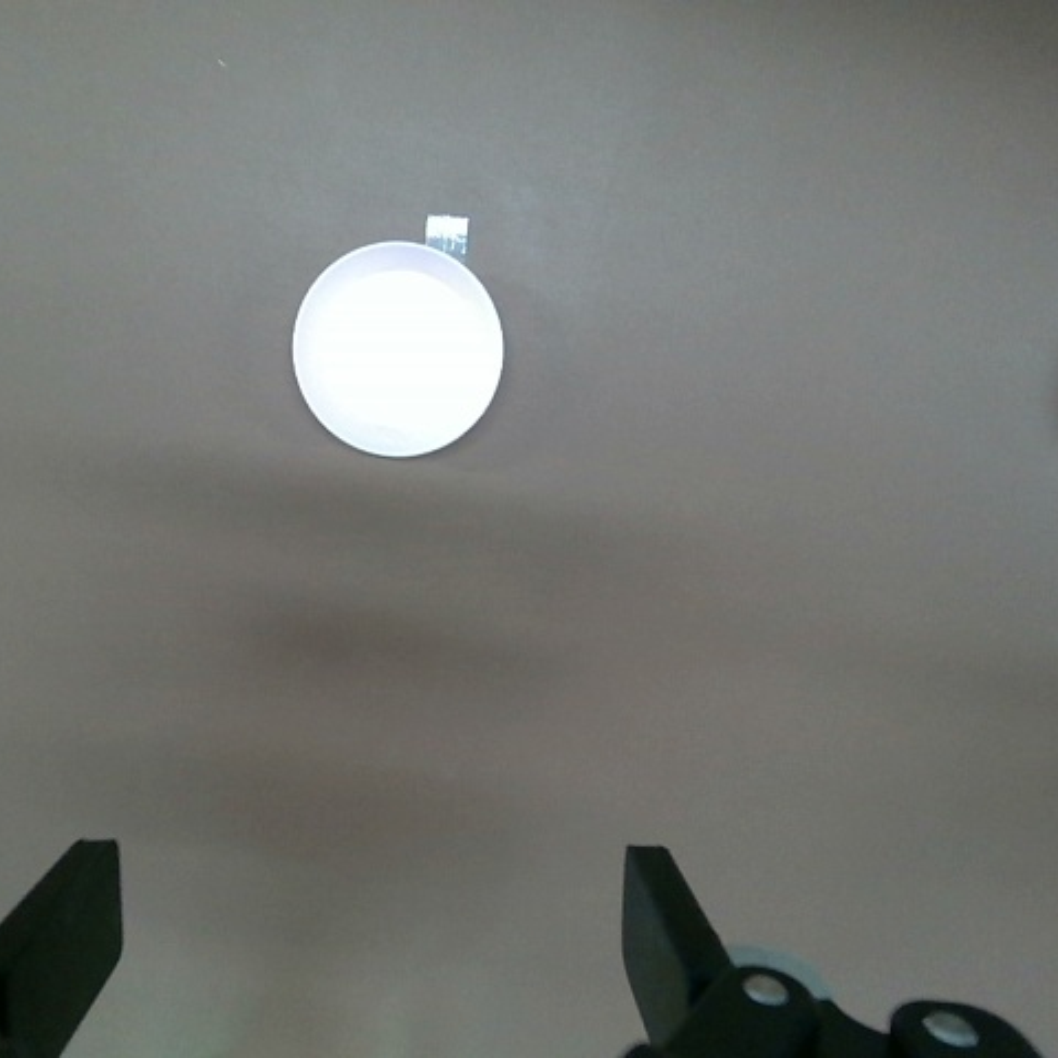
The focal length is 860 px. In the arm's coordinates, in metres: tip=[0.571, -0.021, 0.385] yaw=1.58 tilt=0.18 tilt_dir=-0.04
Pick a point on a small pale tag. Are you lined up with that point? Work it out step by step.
Small pale tag: pixel (450, 230)
Going straight down, the gripper lands at: (417, 475)
Error right in the image ≈ 0.023 m
Error up in the image ≈ 0.148 m
Image right, in the arm's axes = (cos(yaw), sin(yaw)) = (cos(1.58), sin(1.58)) = (-0.009, 1.000)
Image up, in the arm's axes = (-sin(yaw), cos(yaw)) = (-1.000, -0.009)
Move = error right × image right + error up × image up = 0.023 × (-0.009, 1.000) + 0.148 × (-1.000, -0.009) = (-0.148, 0.022) m
Target = tip + move = (0.571, -0.021) + (-0.148, 0.022) = (0.423, 0.001) m
Distance to move = √((-0.148)² + 0.022²) = 0.150 m
Lined up (within 0.02 m)? 0.150 ≥ 0.02, so no
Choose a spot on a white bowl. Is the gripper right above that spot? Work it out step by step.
White bowl: pixel (397, 353)
Going straight down, the gripper lands at: (417, 475)
Error right in the image ≈ -0.010 m
Error up in the image ≈ 0.076 m
Image right, in the arm's axes = (cos(yaw), sin(yaw)) = (cos(1.58), sin(1.58)) = (-0.009, 1.000)
Image up, in the arm's axes = (-sin(yaw), cos(yaw)) = (-1.000, -0.009)
Move = error right × image right + error up × image up = -0.010 × (-0.009, 1.000) + 0.076 × (-1.000, -0.009) = (-0.076, -0.011) m
Target = tip + move = (0.571, -0.021) + (-0.076, -0.011) = (0.495, -0.032) m
Distance to move = √((-0.076)² + (-0.011)²) = 0.077 m
Lined up (within 0.02 m)? 0.077 ≥ 0.02, so no
